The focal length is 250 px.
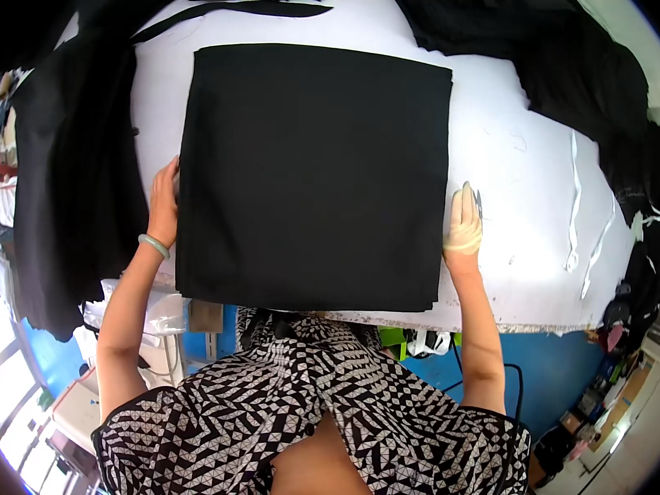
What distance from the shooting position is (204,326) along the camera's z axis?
1.33 m

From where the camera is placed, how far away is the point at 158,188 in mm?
352

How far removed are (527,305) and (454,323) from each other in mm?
288

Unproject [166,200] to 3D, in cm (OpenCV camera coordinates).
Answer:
(-27.2, -7.8, 35.2)

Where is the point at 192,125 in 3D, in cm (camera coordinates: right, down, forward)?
(-23.9, -21.2, 35.7)

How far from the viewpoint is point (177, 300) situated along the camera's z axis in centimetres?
55.4

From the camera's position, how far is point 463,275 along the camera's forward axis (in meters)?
0.41

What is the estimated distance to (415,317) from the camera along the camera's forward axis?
54.2 cm

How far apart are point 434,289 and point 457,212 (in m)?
0.15

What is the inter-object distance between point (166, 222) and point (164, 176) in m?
0.08

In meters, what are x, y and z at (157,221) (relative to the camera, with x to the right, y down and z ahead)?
(-0.293, -0.045, 0.358)

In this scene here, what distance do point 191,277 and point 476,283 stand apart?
20.54 inches

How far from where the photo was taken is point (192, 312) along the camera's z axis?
124.7 cm

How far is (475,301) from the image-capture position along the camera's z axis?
15.05 inches

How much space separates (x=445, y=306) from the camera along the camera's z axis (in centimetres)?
54.2

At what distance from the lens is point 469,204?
1.308 feet
